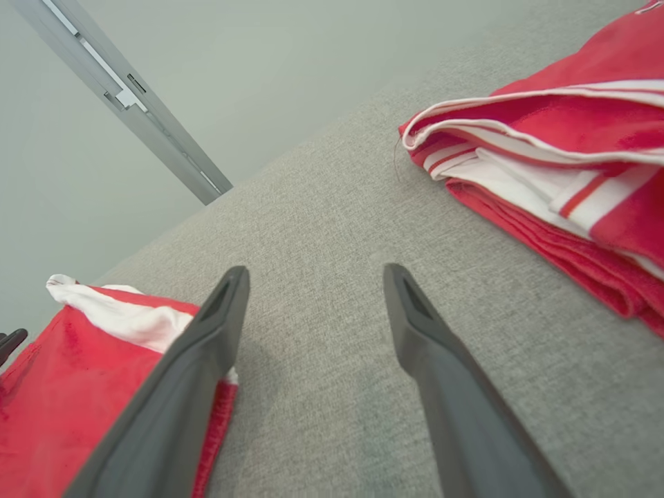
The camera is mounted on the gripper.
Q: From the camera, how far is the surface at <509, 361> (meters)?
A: 0.124 meters
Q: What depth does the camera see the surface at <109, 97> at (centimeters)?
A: 50.3 centimeters
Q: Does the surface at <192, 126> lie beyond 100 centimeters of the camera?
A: no
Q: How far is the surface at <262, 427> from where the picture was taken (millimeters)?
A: 147 millimeters
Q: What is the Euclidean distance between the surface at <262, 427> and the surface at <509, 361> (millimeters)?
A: 103 millimeters
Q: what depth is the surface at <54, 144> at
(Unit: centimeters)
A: 51.8 centimeters
